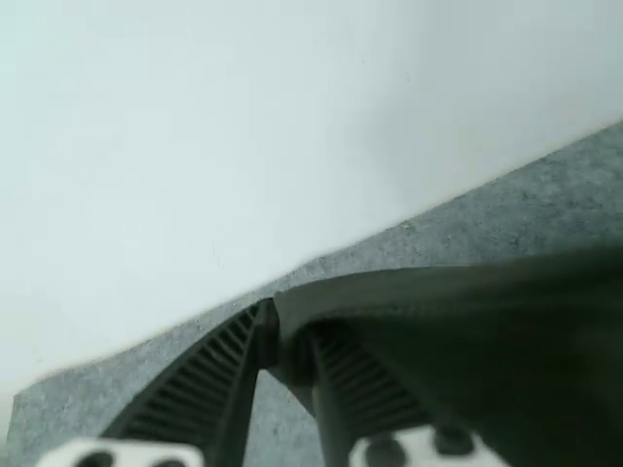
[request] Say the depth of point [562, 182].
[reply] It's about 323 mm away.
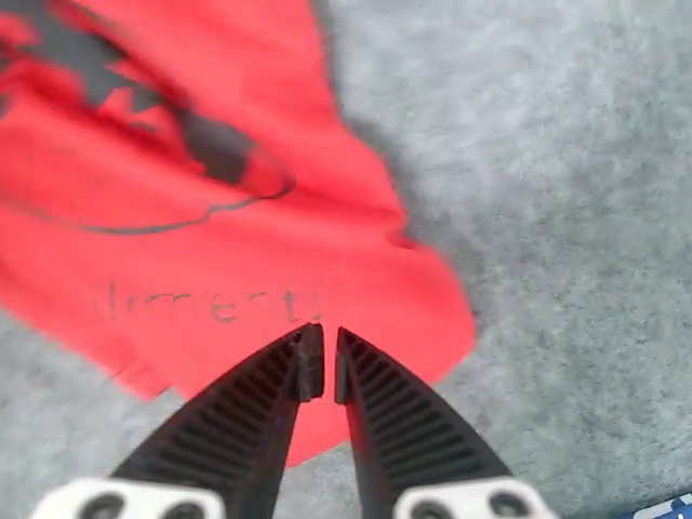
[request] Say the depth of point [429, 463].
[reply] It's about 85 mm away.
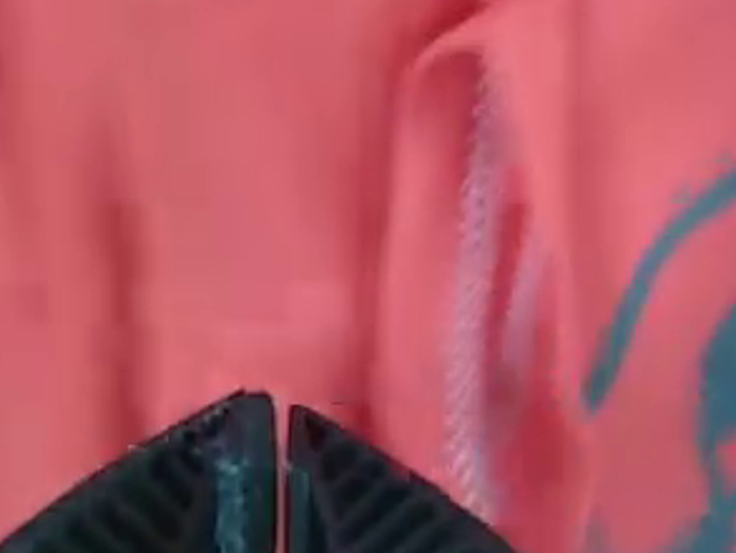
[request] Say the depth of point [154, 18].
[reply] It's about 129 mm away.
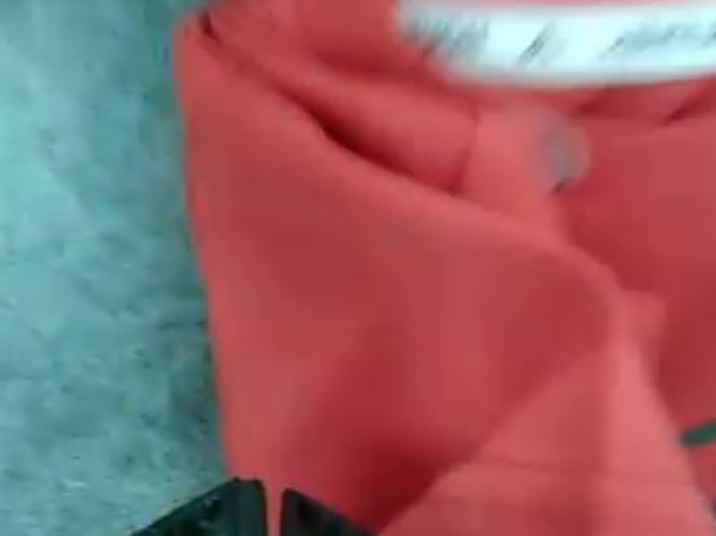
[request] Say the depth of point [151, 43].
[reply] It's about 165 mm away.
